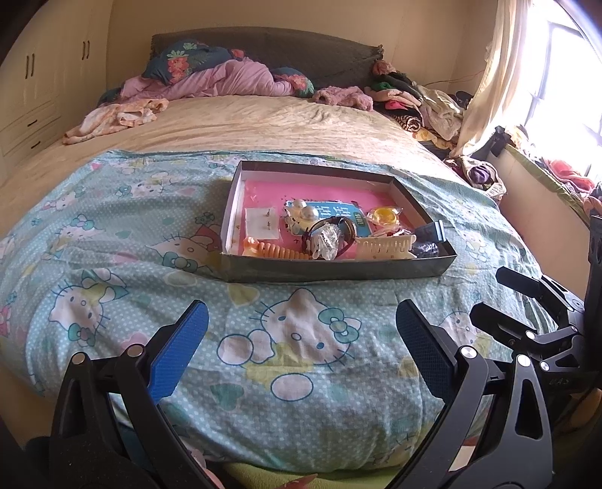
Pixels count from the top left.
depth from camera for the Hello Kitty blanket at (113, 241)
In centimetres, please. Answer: Approximately 22.8 cm.
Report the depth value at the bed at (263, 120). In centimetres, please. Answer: Approximately 74.2 cm.
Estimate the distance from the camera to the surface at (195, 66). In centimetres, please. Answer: Approximately 97.9 cm.
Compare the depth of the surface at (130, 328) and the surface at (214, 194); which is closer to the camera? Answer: The surface at (130, 328).
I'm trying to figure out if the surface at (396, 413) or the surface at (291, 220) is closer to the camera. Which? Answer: The surface at (396, 413).
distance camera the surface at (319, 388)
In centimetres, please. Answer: Approximately 16.9 cm.
